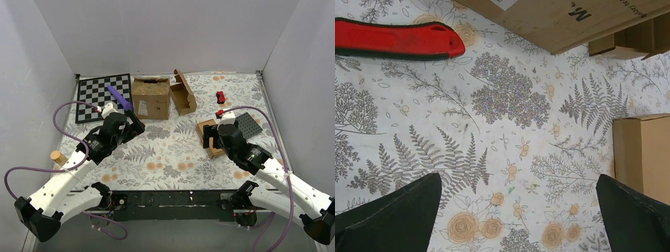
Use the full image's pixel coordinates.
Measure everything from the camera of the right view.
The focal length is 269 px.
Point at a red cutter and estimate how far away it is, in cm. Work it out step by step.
Location: (383, 38)
Endpoints: (386, 57), (387, 24)
Apparent size = sqrt((387 - 386)**2 + (57 - 24)**2) = 33 px
Real size ~ 3.2 cm
Distance from the camera = focal length * real size / apparent size = 269 * 3.2 / 33 = 26.1 cm
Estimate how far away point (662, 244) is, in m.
0.082
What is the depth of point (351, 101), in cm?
27.2
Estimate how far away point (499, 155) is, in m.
0.359
